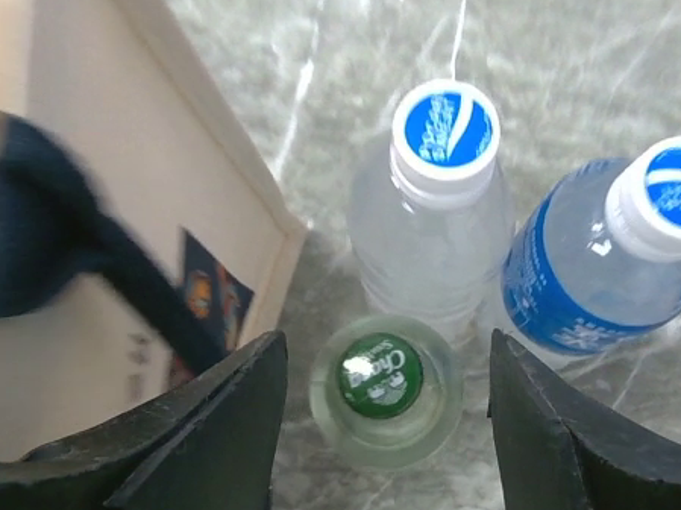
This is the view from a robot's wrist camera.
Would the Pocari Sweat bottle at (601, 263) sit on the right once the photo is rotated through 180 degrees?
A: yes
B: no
B: no
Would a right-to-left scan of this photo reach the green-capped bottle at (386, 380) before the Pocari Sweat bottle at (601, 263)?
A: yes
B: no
B: no
